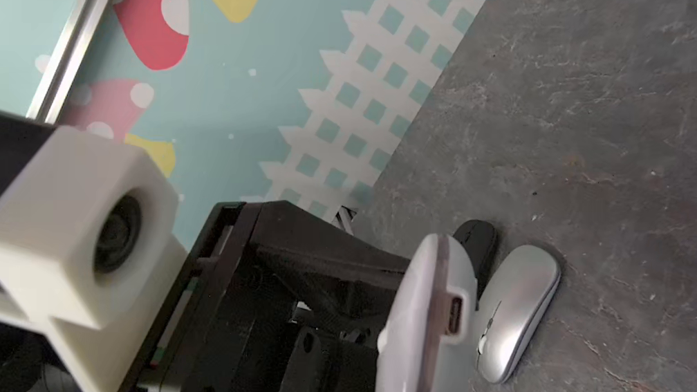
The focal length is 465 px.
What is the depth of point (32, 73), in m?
0.557
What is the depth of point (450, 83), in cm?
63.4
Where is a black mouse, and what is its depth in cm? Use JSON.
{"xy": [478, 240], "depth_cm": 44.1}
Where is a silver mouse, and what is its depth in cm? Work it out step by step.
Location: (516, 309)
Endpoints: (479, 371), (542, 248)
Apparent size = sqrt((542 - 479)**2 + (371 - 248)**2) = 138 px
Physical size ~ 10.9 cm
Depth = focal length * physical size / apparent size = 465 * 10.9 / 138 = 36.7 cm
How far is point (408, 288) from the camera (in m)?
0.117
